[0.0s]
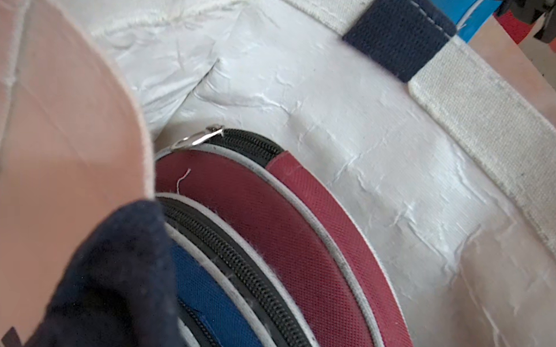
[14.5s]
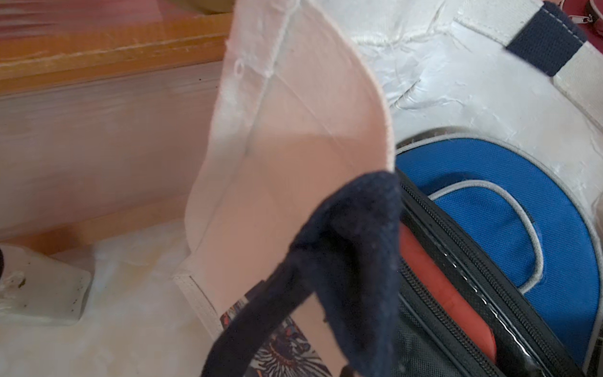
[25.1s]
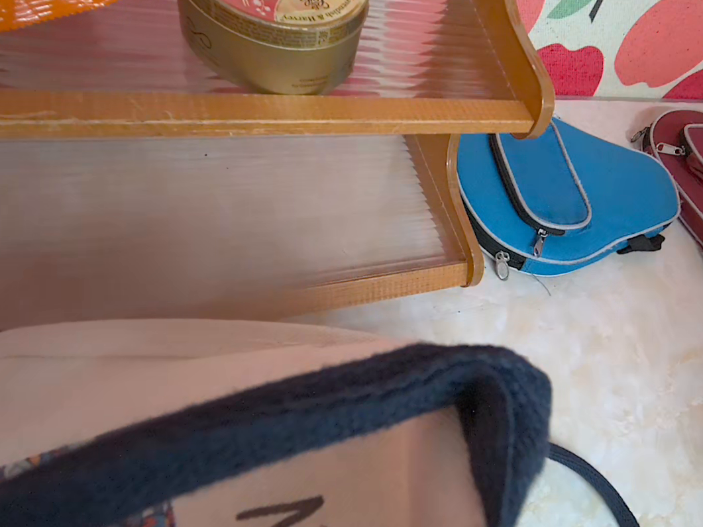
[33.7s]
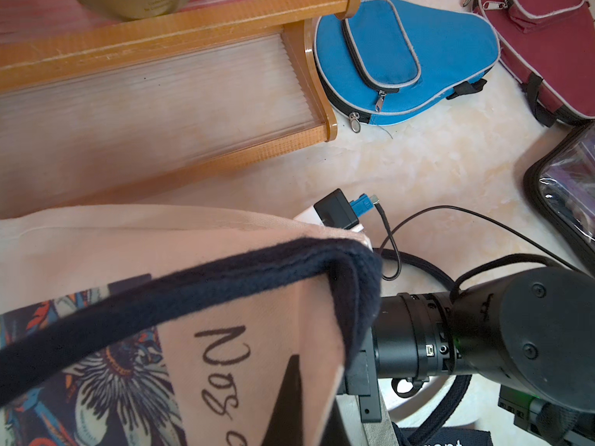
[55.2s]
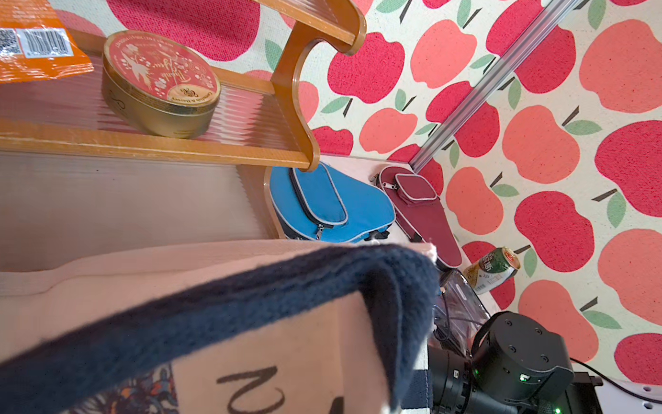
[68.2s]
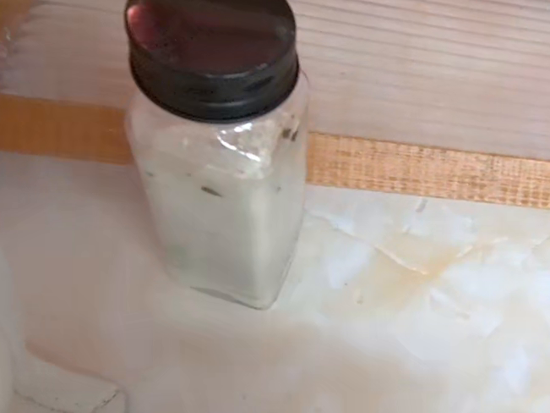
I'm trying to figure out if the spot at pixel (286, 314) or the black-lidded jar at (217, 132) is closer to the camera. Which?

Looking at the spot at pixel (286, 314) and the black-lidded jar at (217, 132), what sits nearer the lens is the black-lidded jar at (217, 132).

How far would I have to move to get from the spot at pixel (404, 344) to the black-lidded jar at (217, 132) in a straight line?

The 3D distance between the spot at pixel (404, 344) and the black-lidded jar at (217, 132) comes to 10.9 centimeters.

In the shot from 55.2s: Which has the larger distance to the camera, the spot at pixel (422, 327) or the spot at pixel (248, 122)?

Comparing how far the spot at pixel (422, 327) and the spot at pixel (248, 122) are from the camera, the farther is the spot at pixel (248, 122).

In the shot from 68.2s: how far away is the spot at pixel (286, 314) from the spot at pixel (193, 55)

The actual distance between the spot at pixel (193, 55) and the spot at pixel (286, 314) is close to 10.6 centimeters.

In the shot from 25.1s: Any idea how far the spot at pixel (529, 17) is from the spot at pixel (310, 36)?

A string stretched from the spot at pixel (529, 17) to the spot at pixel (310, 36) would measure 38.3 centimeters.

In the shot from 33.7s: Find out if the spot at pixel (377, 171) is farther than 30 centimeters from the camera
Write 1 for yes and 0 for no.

1

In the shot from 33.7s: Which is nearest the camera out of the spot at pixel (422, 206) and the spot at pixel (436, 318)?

Between the spot at pixel (422, 206) and the spot at pixel (436, 318), the one closer to the camera is the spot at pixel (436, 318).

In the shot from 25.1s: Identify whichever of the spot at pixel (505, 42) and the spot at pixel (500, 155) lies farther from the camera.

Of the pair the spot at pixel (505, 42) and the spot at pixel (500, 155), the one farther out is the spot at pixel (500, 155).

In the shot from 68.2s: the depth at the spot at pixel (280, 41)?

Looking through the camera, the spot at pixel (280, 41) is about 15.4 centimeters away.

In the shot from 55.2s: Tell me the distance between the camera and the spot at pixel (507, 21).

The depth of the spot at pixel (507, 21) is 71.0 centimeters.

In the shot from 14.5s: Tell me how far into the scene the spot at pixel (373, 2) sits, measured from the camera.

Looking through the camera, the spot at pixel (373, 2) is about 12.5 centimeters away.

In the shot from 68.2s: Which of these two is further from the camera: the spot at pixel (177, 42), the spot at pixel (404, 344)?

Of the spot at pixel (177, 42) and the spot at pixel (404, 344), the more distant from the viewpoint is the spot at pixel (404, 344).

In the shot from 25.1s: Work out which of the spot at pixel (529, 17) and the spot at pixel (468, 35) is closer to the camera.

Out of the spot at pixel (529, 17) and the spot at pixel (468, 35), closest to the camera is the spot at pixel (468, 35).

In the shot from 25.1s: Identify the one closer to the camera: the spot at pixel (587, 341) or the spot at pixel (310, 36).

Between the spot at pixel (310, 36) and the spot at pixel (587, 341), the nearer to the camera turns out to be the spot at pixel (310, 36).

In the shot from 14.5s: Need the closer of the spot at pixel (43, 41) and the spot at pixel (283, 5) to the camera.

Between the spot at pixel (43, 41) and the spot at pixel (283, 5), the lens is nearest to the spot at pixel (283, 5).

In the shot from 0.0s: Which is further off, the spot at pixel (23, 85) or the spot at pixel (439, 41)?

Depth comparison of the spot at pixel (23, 85) and the spot at pixel (439, 41): the farther is the spot at pixel (439, 41).

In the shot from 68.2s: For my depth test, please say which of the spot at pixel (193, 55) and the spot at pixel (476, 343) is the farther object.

Of the spot at pixel (193, 55) and the spot at pixel (476, 343), the camera is farther from the spot at pixel (476, 343).

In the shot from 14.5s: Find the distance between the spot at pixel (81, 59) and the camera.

The distance between the lens and the spot at pixel (81, 59) is 20.8 centimeters.

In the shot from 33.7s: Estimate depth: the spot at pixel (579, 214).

The spot at pixel (579, 214) is at a depth of 34.0 centimeters.

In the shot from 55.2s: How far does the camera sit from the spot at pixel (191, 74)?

The z-distance from the camera to the spot at pixel (191, 74) is 33.1 centimeters.

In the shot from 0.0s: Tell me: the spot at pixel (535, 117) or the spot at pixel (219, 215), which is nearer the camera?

Of the spot at pixel (219, 215) and the spot at pixel (535, 117), the one nearer the lens is the spot at pixel (219, 215).

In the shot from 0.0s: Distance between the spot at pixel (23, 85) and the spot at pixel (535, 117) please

Straight-line distance, the spot at pixel (23, 85) to the spot at pixel (535, 117): 18.6 centimeters.

